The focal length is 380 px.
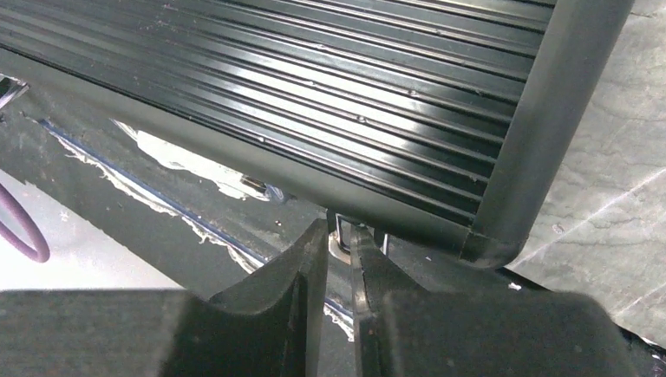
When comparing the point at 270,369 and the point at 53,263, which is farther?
the point at 53,263

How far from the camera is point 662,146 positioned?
11.9cm

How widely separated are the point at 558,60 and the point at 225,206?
0.18 meters

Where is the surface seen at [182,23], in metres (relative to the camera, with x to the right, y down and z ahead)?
(-0.046, -0.050, 0.115)

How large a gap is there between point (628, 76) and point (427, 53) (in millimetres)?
83

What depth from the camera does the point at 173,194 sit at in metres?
0.23

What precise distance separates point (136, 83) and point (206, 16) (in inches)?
1.51

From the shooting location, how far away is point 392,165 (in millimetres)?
97

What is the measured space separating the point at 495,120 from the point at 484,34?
0.74 inches

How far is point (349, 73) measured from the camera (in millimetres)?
96

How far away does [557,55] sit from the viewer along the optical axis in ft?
0.24

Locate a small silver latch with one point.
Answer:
(339, 250)

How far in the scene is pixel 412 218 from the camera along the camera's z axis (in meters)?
0.10

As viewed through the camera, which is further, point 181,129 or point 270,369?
point 181,129

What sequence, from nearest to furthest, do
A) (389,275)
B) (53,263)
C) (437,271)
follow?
(389,275) < (437,271) < (53,263)

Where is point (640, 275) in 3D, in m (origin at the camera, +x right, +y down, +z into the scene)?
(0.114, 0.032, 0.133)

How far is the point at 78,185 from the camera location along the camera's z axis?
0.28 m

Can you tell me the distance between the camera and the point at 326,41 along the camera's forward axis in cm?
9.5
